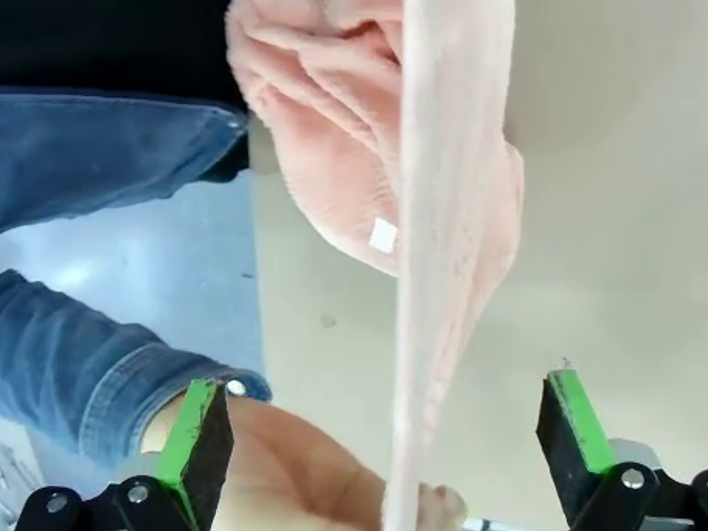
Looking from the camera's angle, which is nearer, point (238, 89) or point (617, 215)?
point (617, 215)

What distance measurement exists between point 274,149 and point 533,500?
541mm

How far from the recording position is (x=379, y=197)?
23.80 inches

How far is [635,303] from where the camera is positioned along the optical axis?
523mm

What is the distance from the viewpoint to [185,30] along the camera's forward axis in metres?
0.528

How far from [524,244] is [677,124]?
7.76 inches

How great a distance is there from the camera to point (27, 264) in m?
2.589

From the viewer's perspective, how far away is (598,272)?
531mm

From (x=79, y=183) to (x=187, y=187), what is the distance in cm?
146.9

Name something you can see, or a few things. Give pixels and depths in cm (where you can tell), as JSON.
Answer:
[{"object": "towel", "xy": [429, 162]}, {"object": "table", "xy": [638, 162], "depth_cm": 48.1}]

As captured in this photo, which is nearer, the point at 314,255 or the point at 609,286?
the point at 609,286

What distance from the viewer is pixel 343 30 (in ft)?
1.631

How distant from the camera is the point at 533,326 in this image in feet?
1.902

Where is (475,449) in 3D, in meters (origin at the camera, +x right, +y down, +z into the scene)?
(0.148, 0.229, 0.660)

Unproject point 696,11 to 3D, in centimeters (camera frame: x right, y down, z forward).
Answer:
(31.2, -23.0, 41.1)

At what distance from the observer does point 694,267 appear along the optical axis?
0.485 m

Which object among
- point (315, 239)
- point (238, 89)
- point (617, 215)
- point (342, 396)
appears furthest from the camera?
point (342, 396)

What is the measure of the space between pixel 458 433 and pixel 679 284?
31.7 centimetres
